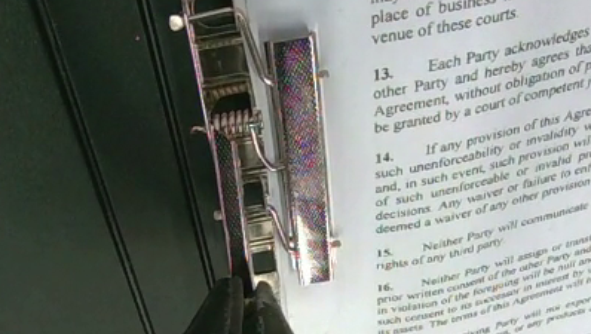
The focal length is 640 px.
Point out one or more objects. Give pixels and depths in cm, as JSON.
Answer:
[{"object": "files", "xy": [566, 82], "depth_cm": 16.3}]

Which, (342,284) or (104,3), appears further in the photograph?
(342,284)

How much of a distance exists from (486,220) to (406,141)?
38 mm

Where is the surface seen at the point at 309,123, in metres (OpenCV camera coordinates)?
(0.003, -0.009, 0.146)

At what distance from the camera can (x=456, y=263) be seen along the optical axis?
0.605 ft

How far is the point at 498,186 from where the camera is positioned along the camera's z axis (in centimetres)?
17.4

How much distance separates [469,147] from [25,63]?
106 millimetres

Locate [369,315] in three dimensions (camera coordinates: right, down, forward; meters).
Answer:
(0.021, 0.044, 0.189)

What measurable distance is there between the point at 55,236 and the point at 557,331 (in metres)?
0.160

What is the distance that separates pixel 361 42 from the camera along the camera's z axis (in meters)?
0.143

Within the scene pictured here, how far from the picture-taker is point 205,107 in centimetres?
14.2

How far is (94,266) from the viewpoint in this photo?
0.160m

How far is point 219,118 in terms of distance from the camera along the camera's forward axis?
13.9cm

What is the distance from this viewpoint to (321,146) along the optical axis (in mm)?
150

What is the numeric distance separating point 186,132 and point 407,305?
8.7 cm

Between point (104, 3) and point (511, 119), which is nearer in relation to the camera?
point (104, 3)

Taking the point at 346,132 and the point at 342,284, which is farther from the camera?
the point at 342,284

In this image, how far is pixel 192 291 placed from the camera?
171 millimetres
